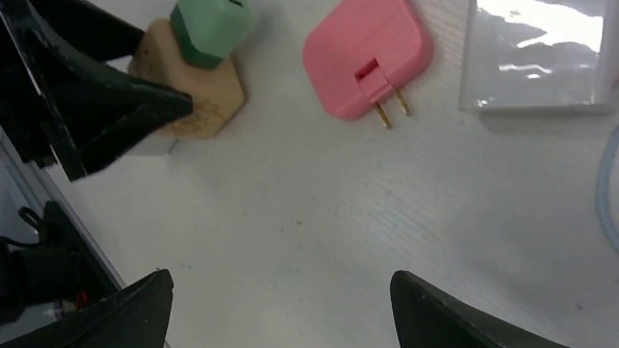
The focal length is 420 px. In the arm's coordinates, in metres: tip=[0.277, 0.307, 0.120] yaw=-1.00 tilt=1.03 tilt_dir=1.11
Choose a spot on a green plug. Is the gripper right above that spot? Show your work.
Green plug: pixel (213, 17)
Going straight down, the gripper lands at: (409, 255)
Offset right in the picture: about -0.093 m
Offset up in the picture: about 0.135 m
Picture right, in the arm's axes = (cos(yaw), sin(yaw)) = (cos(-1.00), sin(-1.00)) = (0.540, -0.841)
Picture up, in the arm's axes = (-sin(yaw), cos(yaw)) = (0.841, 0.540)
Move = offset right * picture right + offset up * picture up = -0.093 * (0.540, -0.841) + 0.135 * (0.841, 0.540) = (0.063, 0.151) m
New position = tip + move = (0.277, 0.307) + (0.063, 0.151) = (0.340, 0.458) m
Distance to move = sqrt(0.063^2 + 0.151^2) = 0.164 m
Lined up (within 0.02 m)? 0.164 >= 0.02, so no
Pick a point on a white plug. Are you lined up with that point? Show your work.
White plug: pixel (541, 49)
Going straight down, the gripper lands at: (409, 255)
Offset right in the picture: about 0.067 m
Offset up in the picture: about 0.085 m
Picture right, in the arm's axes = (cos(yaw), sin(yaw)) = (cos(-1.00), sin(-1.00)) = (0.540, -0.841)
Picture up, in the arm's axes = (-sin(yaw), cos(yaw)) = (0.841, 0.540)
Move = offset right * picture right + offset up * picture up = 0.067 * (0.540, -0.841) + 0.085 * (0.841, 0.540) = (0.108, -0.010) m
New position = tip + move = (0.277, 0.307) + (0.108, -0.010) = (0.385, 0.297) m
Distance to move = sqrt(0.108^2 + (-0.010)^2) = 0.108 m
Lined up (within 0.02 m)? 0.108 >= 0.02, so no
